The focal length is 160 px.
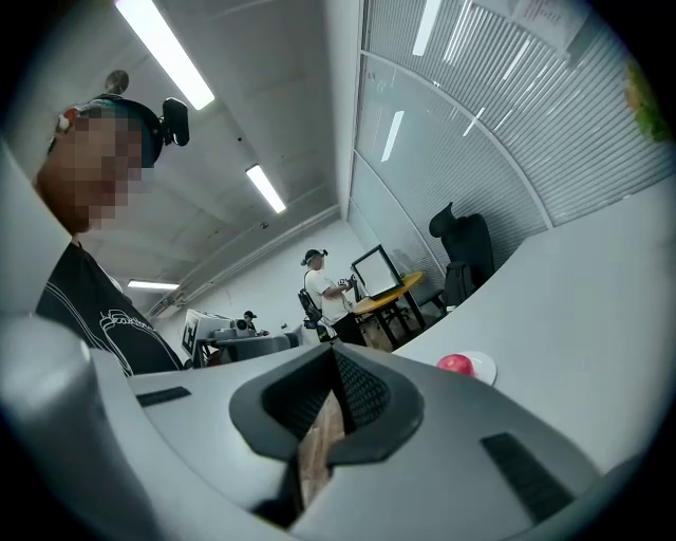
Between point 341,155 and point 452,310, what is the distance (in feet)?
8.015

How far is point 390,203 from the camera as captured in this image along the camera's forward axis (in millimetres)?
1800

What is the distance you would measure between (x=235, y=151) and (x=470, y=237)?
3.406 metres

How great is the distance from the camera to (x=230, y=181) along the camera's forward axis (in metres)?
2.564

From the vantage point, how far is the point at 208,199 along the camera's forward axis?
256.8 cm

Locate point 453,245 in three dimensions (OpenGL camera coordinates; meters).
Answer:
(0.888, 0.160, -1.044)

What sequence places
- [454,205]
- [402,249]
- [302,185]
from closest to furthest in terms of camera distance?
[454,205] < [402,249] < [302,185]

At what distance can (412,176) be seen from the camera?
4.014 ft

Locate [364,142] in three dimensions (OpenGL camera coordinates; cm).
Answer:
(32.1, 140.5, -151.3)

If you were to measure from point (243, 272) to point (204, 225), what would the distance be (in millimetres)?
1605

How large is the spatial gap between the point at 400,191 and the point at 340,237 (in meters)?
2.687

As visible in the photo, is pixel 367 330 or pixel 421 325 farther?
pixel 367 330

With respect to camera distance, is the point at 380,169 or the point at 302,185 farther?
the point at 302,185

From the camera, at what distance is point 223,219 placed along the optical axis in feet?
10.662

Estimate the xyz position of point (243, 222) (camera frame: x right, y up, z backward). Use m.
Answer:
(-2.405, 1.146, -3.705)

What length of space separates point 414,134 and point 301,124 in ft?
7.753

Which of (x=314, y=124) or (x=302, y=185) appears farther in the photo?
(x=302, y=185)

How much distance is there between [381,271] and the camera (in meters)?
1.577

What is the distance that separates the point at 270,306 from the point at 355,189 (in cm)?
338.2

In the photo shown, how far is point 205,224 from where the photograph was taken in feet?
9.914

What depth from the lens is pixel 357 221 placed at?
3341mm

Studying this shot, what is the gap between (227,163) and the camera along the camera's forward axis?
2.214m

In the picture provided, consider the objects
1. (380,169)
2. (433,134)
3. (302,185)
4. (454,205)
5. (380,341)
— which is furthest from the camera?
(302,185)
